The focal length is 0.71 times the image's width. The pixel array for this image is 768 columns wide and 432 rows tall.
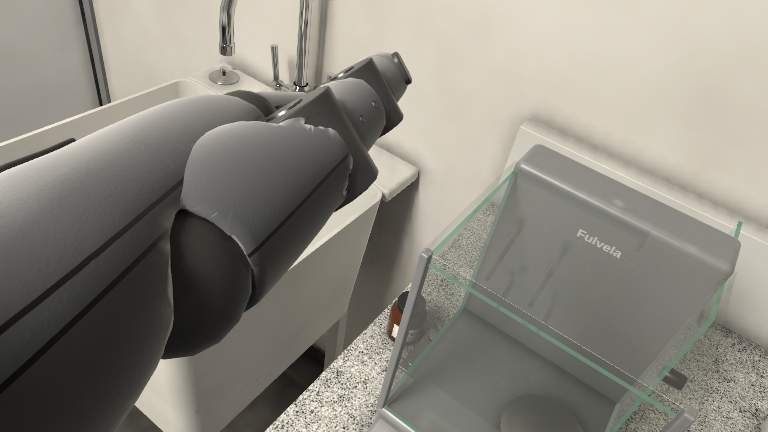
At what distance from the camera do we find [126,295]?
69 millimetres

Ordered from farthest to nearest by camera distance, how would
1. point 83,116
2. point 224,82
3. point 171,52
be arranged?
point 171,52
point 224,82
point 83,116

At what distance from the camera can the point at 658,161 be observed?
0.833 meters

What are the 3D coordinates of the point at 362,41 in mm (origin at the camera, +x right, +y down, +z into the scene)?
(-41, -331, 1048)

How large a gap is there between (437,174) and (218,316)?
102.4 cm

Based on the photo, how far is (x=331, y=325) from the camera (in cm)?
119.3

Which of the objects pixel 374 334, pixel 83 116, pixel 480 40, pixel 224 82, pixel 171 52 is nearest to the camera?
pixel 374 334

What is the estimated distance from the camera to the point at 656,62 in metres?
0.771

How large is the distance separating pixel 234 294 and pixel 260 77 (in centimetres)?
125.0

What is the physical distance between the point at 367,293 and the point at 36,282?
53.95 inches

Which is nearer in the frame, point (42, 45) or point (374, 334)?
point (374, 334)

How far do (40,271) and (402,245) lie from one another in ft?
3.926

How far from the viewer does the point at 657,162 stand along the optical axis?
83.5 centimetres

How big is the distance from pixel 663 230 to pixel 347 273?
68.9cm

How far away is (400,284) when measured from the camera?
1323 mm

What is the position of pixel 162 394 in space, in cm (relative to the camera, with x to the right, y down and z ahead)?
(-33.3, 26.9, 83.3)

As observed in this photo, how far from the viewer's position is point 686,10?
72.1 cm

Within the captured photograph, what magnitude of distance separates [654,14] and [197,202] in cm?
81.2

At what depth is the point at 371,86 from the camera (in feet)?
0.477

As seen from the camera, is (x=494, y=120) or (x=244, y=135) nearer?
(x=244, y=135)

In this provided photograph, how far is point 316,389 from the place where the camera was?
2.177 ft

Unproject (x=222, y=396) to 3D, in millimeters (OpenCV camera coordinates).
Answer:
(-265, 296, 909)

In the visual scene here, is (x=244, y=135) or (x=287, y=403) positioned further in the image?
(x=287, y=403)
